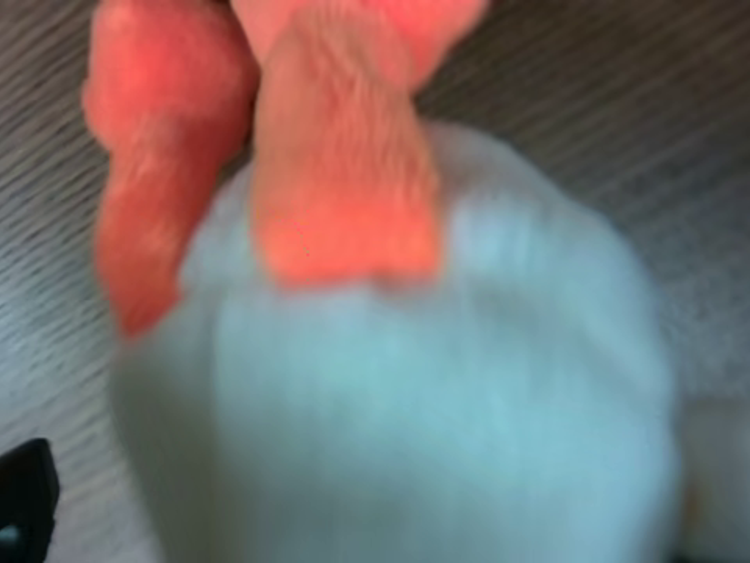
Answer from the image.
What planar move lines the claw up with the orange-and-white plush @ 369,419, no forward motion? Roughly is fine. Tell me briefly. Answer: 8 mm to the right and 29 mm up to line up with the orange-and-white plush @ 369,419.
